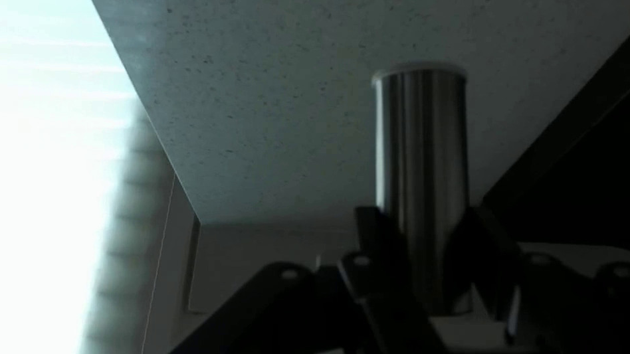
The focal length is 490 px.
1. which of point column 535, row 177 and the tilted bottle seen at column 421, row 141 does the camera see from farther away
Point column 535, row 177
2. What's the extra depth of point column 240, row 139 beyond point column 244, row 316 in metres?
~0.301 m
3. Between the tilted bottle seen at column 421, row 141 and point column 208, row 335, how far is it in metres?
~0.090 m
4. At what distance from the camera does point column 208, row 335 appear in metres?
~0.098 m
